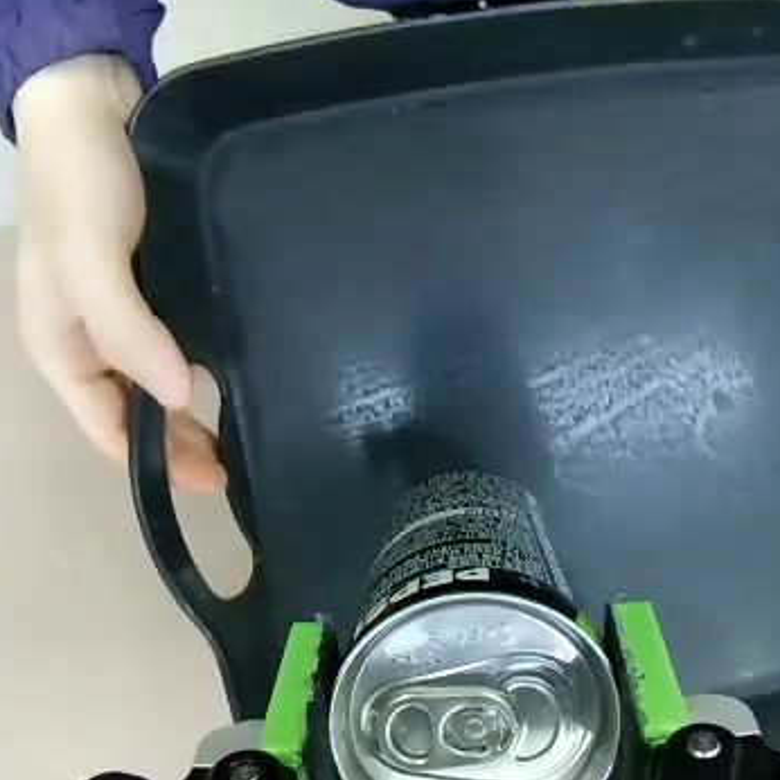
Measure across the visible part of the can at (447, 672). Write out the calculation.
Actual span ≈ 4.5 cm
Edges: (330, 726), (576, 614)
Span in the image = √((576 − 330)² + (726 − 614)²) = 270 px
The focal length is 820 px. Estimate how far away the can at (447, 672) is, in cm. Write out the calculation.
Distance from the camera = focal length × actual span / span in the image = 820 × 4.5 / 270 = 13.7 cm
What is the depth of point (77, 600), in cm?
51.5
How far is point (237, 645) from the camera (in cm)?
28.3
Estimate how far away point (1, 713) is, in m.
0.533
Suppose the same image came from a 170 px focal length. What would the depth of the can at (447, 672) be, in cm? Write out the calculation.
Distance from the camera = focal length × actual span / span in the image = 170 × 4.5 / 270 = 2.8 cm
